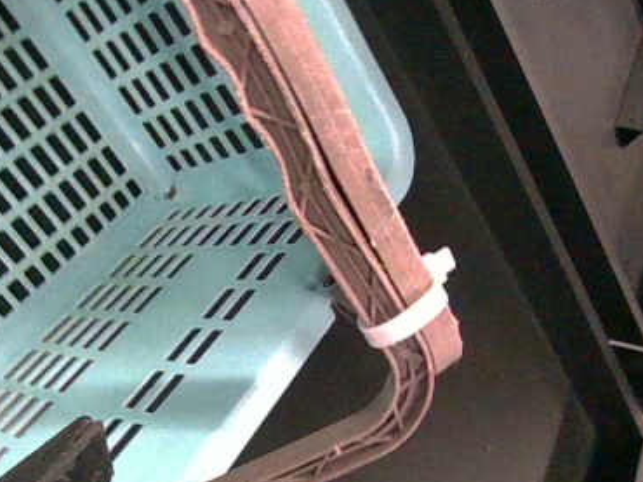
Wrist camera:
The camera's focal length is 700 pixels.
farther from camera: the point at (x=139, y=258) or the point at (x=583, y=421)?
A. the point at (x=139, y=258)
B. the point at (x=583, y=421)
B.
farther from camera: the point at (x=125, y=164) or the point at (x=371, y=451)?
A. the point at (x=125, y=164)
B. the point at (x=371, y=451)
A.
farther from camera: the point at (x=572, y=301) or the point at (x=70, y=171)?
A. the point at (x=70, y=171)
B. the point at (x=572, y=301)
B.
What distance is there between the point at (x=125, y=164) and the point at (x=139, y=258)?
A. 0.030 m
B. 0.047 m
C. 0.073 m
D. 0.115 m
C.
